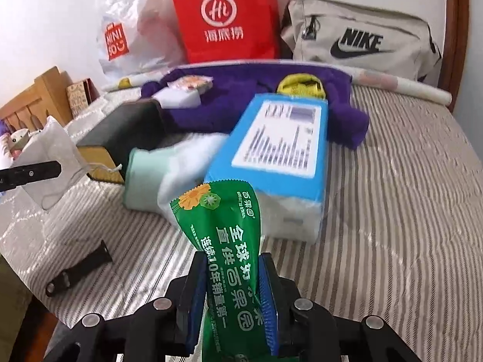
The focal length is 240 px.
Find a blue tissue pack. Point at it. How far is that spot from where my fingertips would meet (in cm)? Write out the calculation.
Where the fingertips would meet: pixel (235, 264), depth ≈ 12.9 cm
Blue tissue pack: pixel (277, 145), depth ≈ 18.9 cm
Ahead = object depth - fingertip depth = 18.9 - 12.9 = 6.0 cm
Right of the fingertips ≈ 3.6 cm
Down from the fingertips ≈ -8.1 cm
Total distance = √(ahead² + right² + down²) = √(6.0² + 3.6² + (-8.1)²) = 10.7 cm
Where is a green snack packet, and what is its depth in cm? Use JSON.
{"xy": [234, 267], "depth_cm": 11.4}
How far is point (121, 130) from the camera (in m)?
0.257
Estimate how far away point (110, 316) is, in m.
0.169
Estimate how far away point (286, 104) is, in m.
0.235
